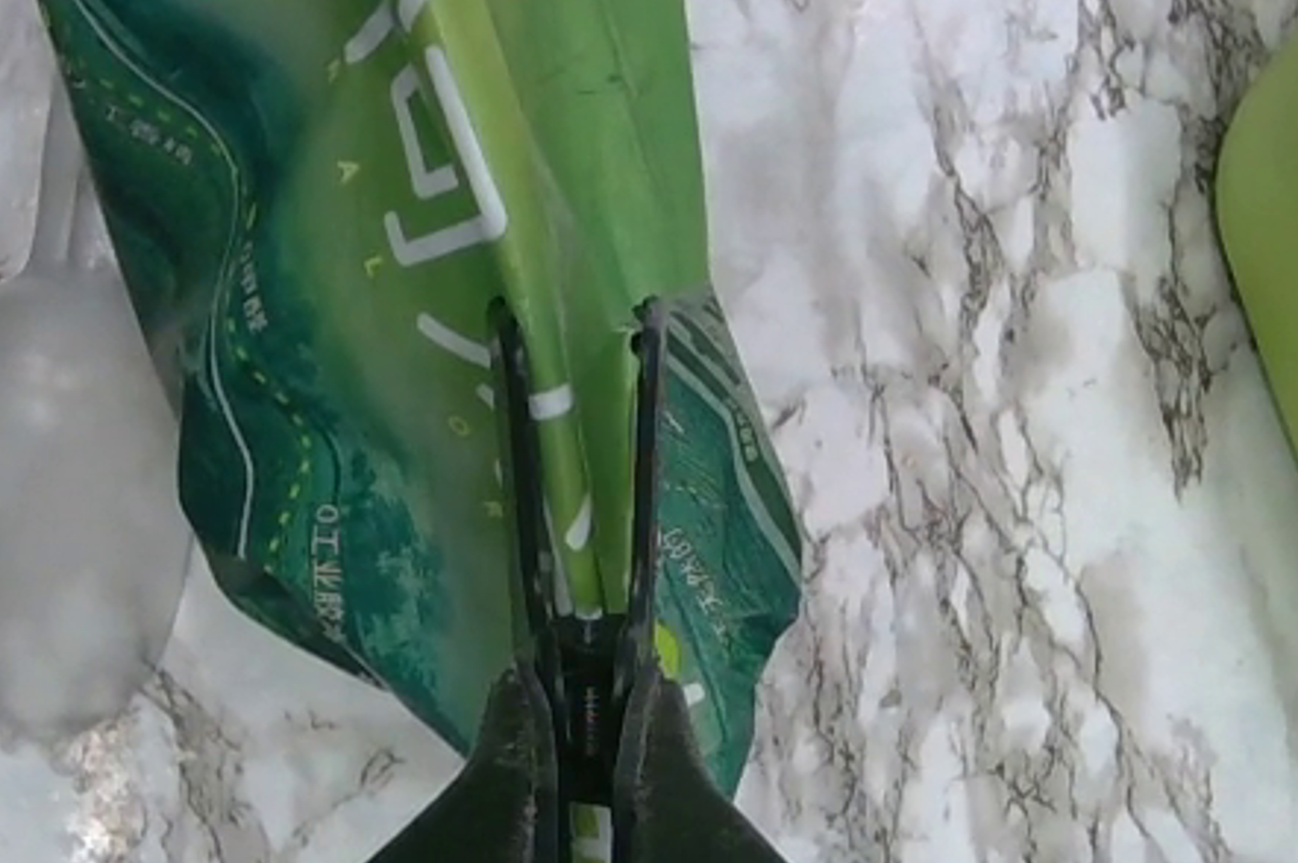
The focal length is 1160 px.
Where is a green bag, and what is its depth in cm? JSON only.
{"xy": [383, 74], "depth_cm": 15.0}
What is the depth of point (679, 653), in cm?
21.6
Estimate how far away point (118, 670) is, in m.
0.302
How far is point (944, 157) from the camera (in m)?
0.352
